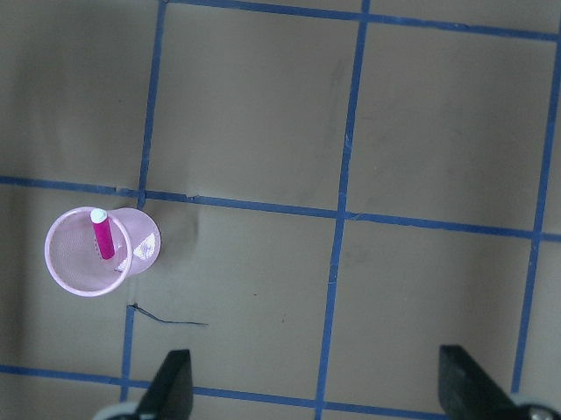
How far is pixel (138, 270) from where the picture was taken?

45.7 cm.

Depth of pixel (442, 197) from the viewer?

49.4 cm.

At what distance from the camera does pixel (142, 102) appear?

49.9 cm.

Please report the distance between the lens and pixel (166, 296).

50.8 cm.

